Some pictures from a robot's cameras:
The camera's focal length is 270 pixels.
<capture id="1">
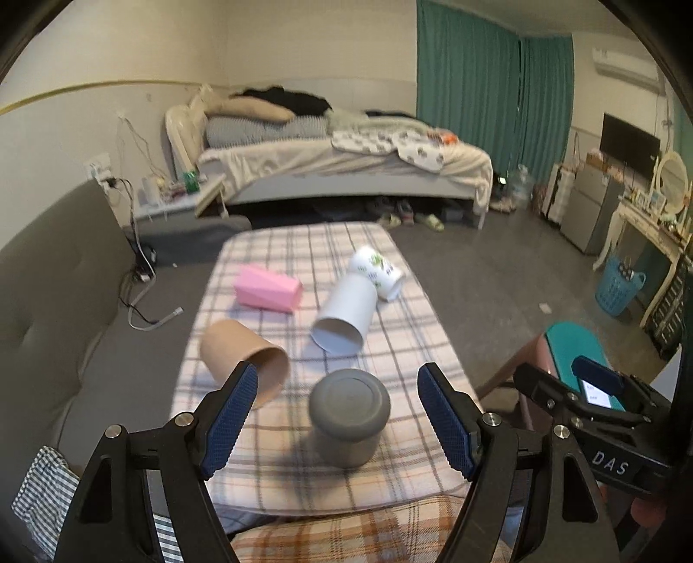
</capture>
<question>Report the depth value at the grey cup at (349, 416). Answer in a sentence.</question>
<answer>The picture puts the grey cup at (349, 416) at a depth of 18.9 centimeters.</answer>
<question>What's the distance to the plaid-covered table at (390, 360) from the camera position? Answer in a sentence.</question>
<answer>The distance between the lens and the plaid-covered table at (390, 360) is 34.9 centimeters.</answer>
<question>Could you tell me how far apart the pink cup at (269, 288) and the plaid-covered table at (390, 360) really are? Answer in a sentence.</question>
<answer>In the real scene, the pink cup at (269, 288) and the plaid-covered table at (390, 360) are separated by 20.5 centimeters, point to point.</answer>
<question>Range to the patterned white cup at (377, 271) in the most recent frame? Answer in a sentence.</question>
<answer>The camera is separated from the patterned white cup at (377, 271) in the most recent frame by 41.5 centimeters.</answer>
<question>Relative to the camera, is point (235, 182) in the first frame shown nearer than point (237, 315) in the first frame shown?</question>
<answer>Nope</answer>
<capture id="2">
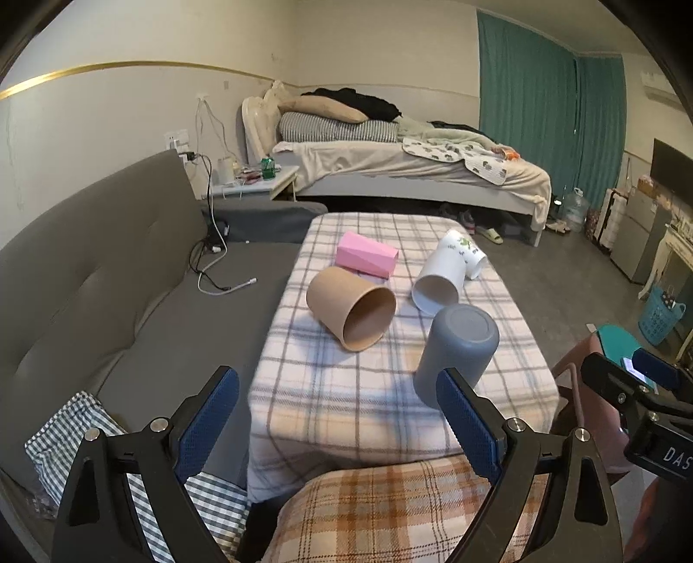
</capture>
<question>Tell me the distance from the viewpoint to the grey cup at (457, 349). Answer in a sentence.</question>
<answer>In this image, the depth of the grey cup at (457, 349) is roughly 20.7 centimeters.</answer>
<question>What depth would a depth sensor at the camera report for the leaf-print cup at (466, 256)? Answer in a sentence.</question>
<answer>From where the picture was taken, the leaf-print cup at (466, 256) is about 42.4 centimeters away.</answer>
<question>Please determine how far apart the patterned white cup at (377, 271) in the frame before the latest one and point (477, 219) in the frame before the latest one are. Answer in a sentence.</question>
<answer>A straight line from the patterned white cup at (377, 271) in the frame before the latest one to point (477, 219) in the frame before the latest one would be 179.0 centimeters long.</answer>
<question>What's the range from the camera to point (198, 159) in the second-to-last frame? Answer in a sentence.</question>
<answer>The distance between the lens and point (198, 159) in the second-to-last frame is 135.7 centimeters.</answer>
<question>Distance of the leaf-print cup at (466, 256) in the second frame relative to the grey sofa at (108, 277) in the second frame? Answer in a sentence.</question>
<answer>The segment joining the grey sofa at (108, 277) in the second frame and the leaf-print cup at (466, 256) in the second frame has a length of 86.6 centimeters.</answer>
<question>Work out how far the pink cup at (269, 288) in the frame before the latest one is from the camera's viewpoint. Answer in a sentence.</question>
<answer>From the lens, the pink cup at (269, 288) in the frame before the latest one is about 39.3 centimeters away.</answer>
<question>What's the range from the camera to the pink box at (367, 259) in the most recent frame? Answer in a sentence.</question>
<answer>The range from the camera to the pink box at (367, 259) in the most recent frame is 43.6 centimeters.</answer>
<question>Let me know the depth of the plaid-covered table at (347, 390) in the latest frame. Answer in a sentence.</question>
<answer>The z-distance from the camera to the plaid-covered table at (347, 390) in the latest frame is 28.6 centimeters.</answer>
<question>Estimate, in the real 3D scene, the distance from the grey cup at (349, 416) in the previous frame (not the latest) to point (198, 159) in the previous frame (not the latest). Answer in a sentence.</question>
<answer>The distance separating the grey cup at (349, 416) in the previous frame (not the latest) and point (198, 159) in the previous frame (not the latest) is roughly 174.7 centimeters.</answer>
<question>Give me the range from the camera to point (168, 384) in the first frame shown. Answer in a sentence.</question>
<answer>The picture puts point (168, 384) in the first frame shown at a depth of 52.6 centimeters.</answer>
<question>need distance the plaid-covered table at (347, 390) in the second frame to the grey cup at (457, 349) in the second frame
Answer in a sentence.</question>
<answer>The direct distance between the plaid-covered table at (347, 390) in the second frame and the grey cup at (457, 349) in the second frame works out to 13.5 centimeters.</answer>
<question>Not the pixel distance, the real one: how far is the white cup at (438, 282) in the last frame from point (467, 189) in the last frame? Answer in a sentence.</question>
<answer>The white cup at (438, 282) in the last frame and point (467, 189) in the last frame are 147.7 centimeters apart.</answer>
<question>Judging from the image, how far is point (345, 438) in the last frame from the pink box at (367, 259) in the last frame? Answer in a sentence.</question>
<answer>Between point (345, 438) in the last frame and the pink box at (367, 259) in the last frame, the distance is 28.6 centimeters.</answer>
